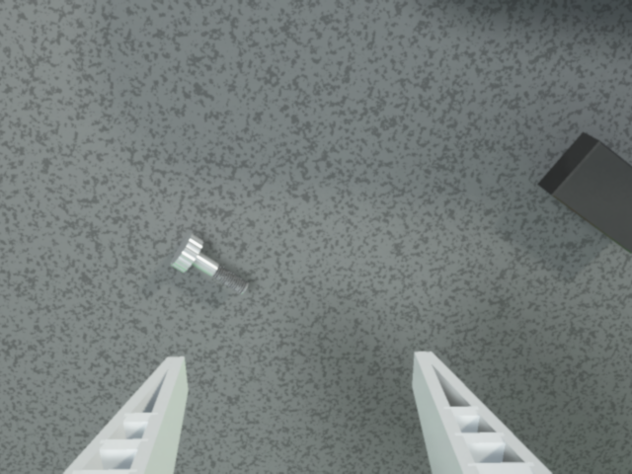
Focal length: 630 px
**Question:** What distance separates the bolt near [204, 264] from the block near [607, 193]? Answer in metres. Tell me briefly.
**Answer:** As the crow flies, the bolt near [204, 264] to the block near [607, 193] is 0.13 m.

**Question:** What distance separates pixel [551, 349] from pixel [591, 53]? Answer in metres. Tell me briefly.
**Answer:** As the crow flies, pixel [551, 349] to pixel [591, 53] is 0.11 m.

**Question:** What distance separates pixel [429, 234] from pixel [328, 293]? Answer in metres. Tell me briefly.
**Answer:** As the crow flies, pixel [429, 234] to pixel [328, 293] is 0.04 m.

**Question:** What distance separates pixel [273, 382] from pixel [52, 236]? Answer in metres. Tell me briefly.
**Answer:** As the crow flies, pixel [273, 382] to pixel [52, 236] is 0.09 m.

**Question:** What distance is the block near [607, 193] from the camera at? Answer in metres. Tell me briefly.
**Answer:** The block near [607, 193] appears at a camera distance of 0.20 m.

